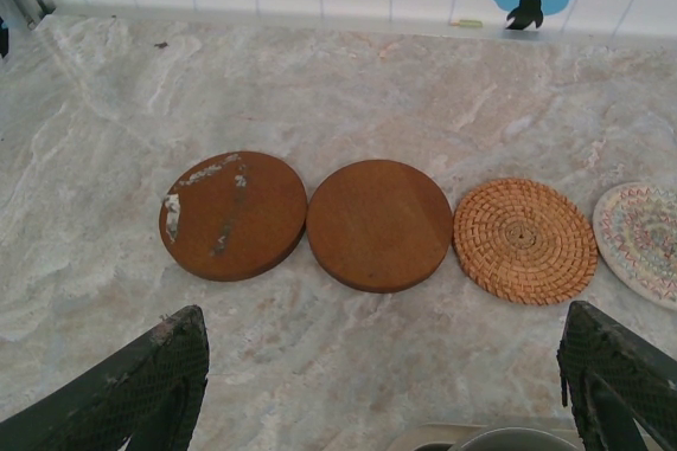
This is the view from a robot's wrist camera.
The gap from the gripper tips to the woven rattan disc at pixel (523, 240) is around 27.2 centimetres.
Measured left/right from the fingertips, the woven coaster at pixel (662, 244) sits 21.0 centimetres to the right.
Along the gripper's pointing direction, the woven coaster at pixel (662, 244) lies ahead of the fingertips by 21.1 centimetres.
Lining my fingers up with the scuffed brown disc at pixel (232, 213) takes a sideways move of 11.0 centimetres to the left.
From the end effector fingertips to the plain brown disc at pixel (381, 219) it is 25.1 centimetres.
The remaining forward travel before the fingers are even with the scuffed brown disc at pixel (232, 213) is 22.2 centimetres.
